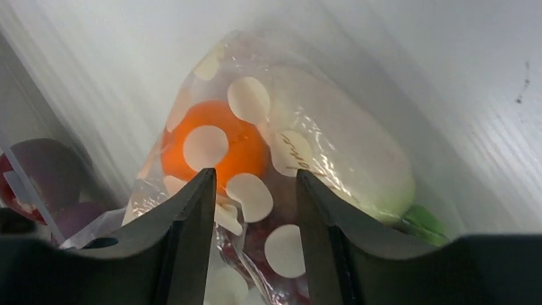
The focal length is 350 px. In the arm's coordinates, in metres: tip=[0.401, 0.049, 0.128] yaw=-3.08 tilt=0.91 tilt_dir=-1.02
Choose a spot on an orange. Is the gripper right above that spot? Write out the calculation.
Orange: pixel (246, 155)
Where the gripper would land: (308, 157)
Error right in the picture ≈ -0.032 m
Error up in the picture ≈ 0.000 m
Picture right, in the arm's axes = (cos(yaw), sin(yaw)) = (cos(-3.08), sin(-3.08)) = (-0.998, -0.062)
Picture up, in the arm's axes = (-sin(yaw), cos(yaw)) = (0.062, -0.998)
Move = error right · picture right + error up · picture up = -0.032 · (-0.998, -0.062) + 0.000 · (0.062, -0.998) = (0.032, 0.002) m
Target = tip + move = (0.401, 0.049) + (0.032, 0.002) = (0.433, 0.051) m
Distance to move = √(0.032² + 0.002²) = 0.032 m
Lined up (within 0.02 m)? 0.032 ≥ 0.02, so no
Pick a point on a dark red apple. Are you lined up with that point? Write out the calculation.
Dark red apple: pixel (53, 168)
Where the gripper would land: (308, 157)
Error right in the picture ≈ -0.292 m
Error up in the picture ≈ -0.038 m
Picture right, in the arm's axes = (cos(yaw), sin(yaw)) = (cos(-3.08), sin(-3.08)) = (-0.998, -0.062)
Picture up, in the arm's axes = (-sin(yaw), cos(yaw)) = (0.062, -0.998)
Move = error right · picture right + error up · picture up = -0.292 · (-0.998, -0.062) + (-0.038) · (0.062, -0.998) = (0.289, 0.056) m
Target = tip + move = (0.401, 0.049) + (0.289, 0.056) = (0.690, 0.105) m
Distance to move = √(0.289² + 0.056²) = 0.294 m
Lined up (within 0.02 m)? 0.294 ≥ 0.02, so no
